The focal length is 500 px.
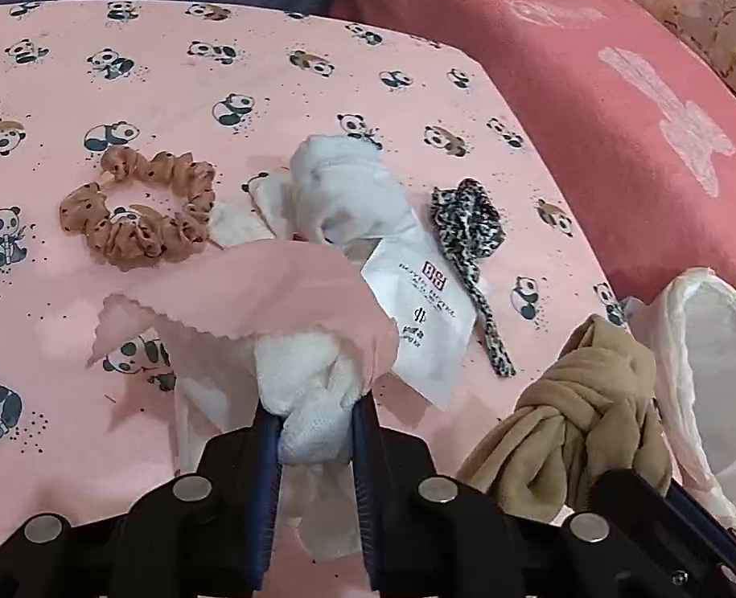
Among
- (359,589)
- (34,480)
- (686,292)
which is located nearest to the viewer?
(34,480)

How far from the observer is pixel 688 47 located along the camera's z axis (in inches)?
32.09

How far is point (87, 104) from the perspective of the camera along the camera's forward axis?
24.4cm

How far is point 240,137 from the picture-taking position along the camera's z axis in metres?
0.27

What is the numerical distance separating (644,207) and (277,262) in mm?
446

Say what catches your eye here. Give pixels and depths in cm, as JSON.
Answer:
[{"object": "white tissue wad", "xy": [309, 403], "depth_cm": 10.3}]

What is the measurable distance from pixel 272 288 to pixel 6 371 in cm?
13.6

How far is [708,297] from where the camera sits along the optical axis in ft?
1.33

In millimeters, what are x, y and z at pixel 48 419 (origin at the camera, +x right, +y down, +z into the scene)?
(-126, 51, 165)

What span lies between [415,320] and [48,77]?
268 mm

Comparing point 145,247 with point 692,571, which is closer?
point 692,571

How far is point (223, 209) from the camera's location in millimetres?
239

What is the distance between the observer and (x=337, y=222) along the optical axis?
220mm

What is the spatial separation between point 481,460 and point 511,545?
67 millimetres

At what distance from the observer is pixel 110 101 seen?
0.25 m

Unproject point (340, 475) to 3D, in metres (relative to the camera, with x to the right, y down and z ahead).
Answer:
(-0.006, 0.044, 0.118)

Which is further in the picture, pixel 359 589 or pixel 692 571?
pixel 359 589

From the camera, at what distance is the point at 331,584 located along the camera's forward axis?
17.8 centimetres
